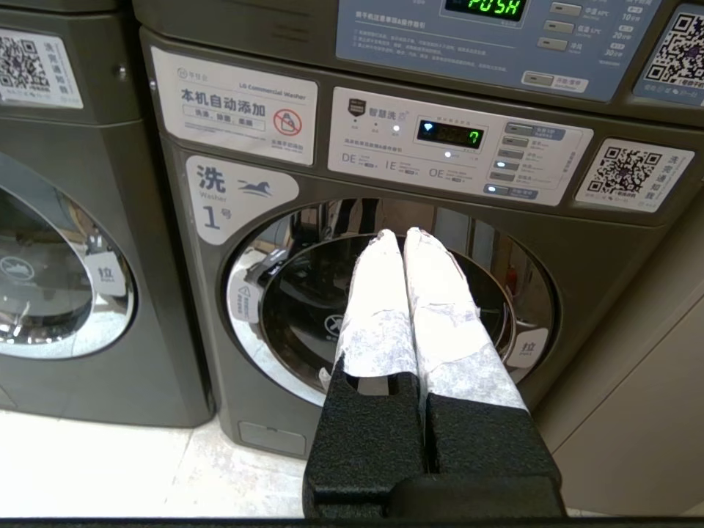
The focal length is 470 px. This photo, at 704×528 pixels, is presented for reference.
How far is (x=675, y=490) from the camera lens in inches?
40.32

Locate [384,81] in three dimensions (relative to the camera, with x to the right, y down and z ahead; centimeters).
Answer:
(3.4, -18.9, 49.4)

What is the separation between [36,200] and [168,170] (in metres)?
0.23

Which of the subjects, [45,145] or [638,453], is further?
[638,453]

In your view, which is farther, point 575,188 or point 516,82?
point 575,188

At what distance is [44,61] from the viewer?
560 millimetres

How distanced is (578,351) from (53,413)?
1230mm

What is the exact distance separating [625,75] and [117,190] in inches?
25.62

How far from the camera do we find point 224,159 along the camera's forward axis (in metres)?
0.60

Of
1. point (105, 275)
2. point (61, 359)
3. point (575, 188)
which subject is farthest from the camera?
point (61, 359)

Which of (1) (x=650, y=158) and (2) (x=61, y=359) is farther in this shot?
(2) (x=61, y=359)

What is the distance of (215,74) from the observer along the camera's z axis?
52.4 cm

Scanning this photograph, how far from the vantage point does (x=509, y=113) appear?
49.9 cm

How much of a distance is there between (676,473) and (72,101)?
126.3cm

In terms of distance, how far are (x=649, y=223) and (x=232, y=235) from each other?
55.3 centimetres

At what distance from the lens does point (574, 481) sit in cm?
108.2

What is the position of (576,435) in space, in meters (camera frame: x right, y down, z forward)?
(0.457, 0.348, 0.959)

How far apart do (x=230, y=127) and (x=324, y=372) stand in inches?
19.48

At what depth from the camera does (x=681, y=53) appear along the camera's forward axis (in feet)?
1.46

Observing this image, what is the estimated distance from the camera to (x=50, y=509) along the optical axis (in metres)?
1.08

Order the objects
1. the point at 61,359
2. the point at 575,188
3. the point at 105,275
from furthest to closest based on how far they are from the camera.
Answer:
the point at 61,359 > the point at 105,275 > the point at 575,188

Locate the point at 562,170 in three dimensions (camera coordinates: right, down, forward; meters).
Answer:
(0.240, -0.107, 0.541)

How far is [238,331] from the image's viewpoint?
853 millimetres
